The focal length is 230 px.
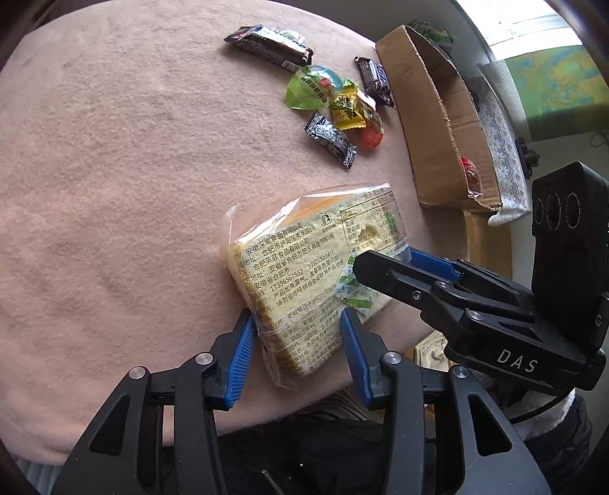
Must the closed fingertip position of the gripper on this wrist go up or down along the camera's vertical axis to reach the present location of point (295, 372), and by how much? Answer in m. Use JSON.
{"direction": "down", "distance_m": 0.028}

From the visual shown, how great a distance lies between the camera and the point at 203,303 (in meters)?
0.124

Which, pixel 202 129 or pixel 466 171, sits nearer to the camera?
pixel 202 129

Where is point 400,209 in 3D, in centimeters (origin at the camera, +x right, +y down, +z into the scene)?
(9.7, -4.2, 21.0)

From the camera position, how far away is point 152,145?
110mm

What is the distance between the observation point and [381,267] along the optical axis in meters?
0.116

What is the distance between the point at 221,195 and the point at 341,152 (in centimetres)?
9.9

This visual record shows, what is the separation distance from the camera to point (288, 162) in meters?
0.155

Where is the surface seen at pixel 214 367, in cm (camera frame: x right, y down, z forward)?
(-3.0, 4.0, 7.2)

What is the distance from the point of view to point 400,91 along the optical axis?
0.696ft

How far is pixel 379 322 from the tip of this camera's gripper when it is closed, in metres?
0.097

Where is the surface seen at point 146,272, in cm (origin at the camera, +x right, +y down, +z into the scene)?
(-8.4, 1.1, 10.9)

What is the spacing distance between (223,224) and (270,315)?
6.1 centimetres

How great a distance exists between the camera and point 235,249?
9.9 centimetres

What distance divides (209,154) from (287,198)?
59 millimetres

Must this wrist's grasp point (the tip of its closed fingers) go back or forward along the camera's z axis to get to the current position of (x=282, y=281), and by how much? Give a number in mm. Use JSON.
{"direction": "back", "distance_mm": 24}

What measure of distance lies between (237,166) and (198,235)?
0.162 feet

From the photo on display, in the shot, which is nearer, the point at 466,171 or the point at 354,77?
the point at 354,77

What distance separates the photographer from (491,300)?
8.1cm

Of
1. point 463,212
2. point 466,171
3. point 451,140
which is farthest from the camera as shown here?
point 463,212

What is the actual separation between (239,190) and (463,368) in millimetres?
147

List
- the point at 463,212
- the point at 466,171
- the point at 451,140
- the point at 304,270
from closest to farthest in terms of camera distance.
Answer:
the point at 304,270, the point at 451,140, the point at 466,171, the point at 463,212

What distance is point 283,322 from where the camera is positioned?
0.106 meters

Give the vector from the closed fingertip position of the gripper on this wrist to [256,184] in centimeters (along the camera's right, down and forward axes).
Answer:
(-2.7, -7.8, 1.2)

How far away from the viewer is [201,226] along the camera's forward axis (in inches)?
4.93

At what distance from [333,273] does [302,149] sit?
0.097 m
